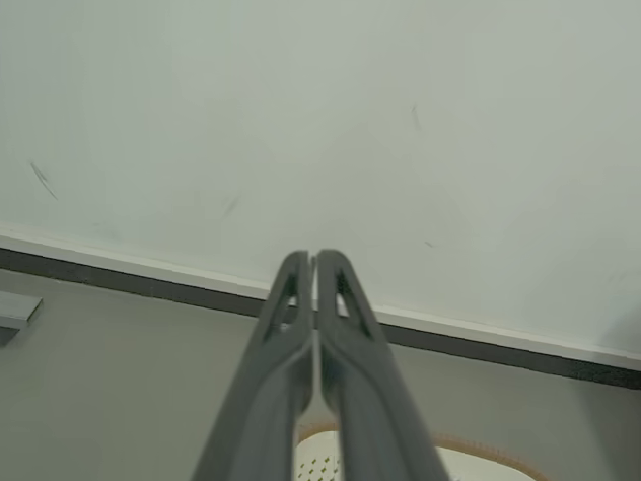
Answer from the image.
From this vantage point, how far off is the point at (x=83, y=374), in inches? 25.0in
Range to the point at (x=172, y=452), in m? 0.583m
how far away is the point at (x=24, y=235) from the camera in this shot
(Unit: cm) 71.5cm
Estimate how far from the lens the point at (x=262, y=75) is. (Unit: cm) 57.7cm
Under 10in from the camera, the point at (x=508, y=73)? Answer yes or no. no
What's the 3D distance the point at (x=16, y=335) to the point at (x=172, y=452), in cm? 27.8cm
